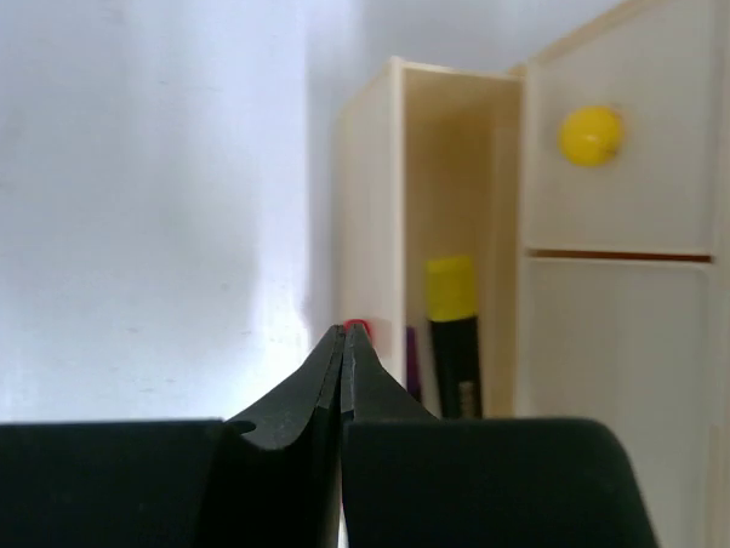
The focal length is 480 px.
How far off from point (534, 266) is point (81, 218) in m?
0.193

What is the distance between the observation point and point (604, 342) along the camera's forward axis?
0.499ft

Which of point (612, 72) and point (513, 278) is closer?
point (612, 72)

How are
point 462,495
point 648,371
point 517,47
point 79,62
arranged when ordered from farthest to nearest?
point 517,47 > point 79,62 > point 648,371 > point 462,495

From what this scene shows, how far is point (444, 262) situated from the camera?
25.5 centimetres

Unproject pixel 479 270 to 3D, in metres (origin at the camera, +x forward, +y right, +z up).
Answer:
(0.272, 0.065, 0.002)

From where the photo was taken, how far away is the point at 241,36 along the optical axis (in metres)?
0.227

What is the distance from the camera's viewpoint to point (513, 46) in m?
0.276

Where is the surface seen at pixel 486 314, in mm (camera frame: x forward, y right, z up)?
(274, 70, -23)

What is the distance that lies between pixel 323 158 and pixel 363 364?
159 millimetres

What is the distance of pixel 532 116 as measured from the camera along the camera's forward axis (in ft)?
0.599

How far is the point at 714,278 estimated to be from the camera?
0.387 ft

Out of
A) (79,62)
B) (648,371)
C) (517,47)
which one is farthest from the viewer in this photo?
(517,47)

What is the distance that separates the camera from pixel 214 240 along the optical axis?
0.229 m

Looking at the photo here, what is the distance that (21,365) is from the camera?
8.10 inches

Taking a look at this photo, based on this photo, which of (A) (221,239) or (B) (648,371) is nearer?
(B) (648,371)

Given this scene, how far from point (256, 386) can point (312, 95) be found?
149mm

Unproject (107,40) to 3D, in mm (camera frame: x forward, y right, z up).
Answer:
(209, -113, 103)

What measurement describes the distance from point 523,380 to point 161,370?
0.534ft

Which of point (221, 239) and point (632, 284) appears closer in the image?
point (632, 284)

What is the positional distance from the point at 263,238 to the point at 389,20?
13.3 cm

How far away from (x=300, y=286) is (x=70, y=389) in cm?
11.3

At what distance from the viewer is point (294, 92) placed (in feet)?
0.777
